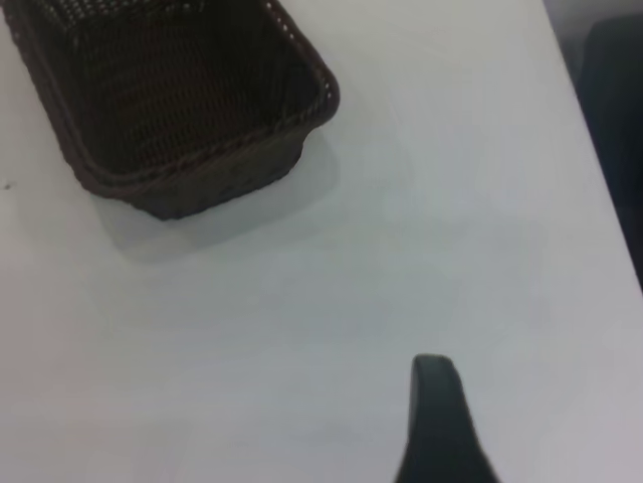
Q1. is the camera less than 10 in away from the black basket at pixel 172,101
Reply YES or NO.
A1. NO

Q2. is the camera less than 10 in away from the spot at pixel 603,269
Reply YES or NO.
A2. NO

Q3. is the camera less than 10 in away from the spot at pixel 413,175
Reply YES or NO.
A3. NO

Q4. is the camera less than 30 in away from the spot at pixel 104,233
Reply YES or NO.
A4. YES

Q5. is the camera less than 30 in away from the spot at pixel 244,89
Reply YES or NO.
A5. YES

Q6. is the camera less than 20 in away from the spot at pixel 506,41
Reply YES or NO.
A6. NO

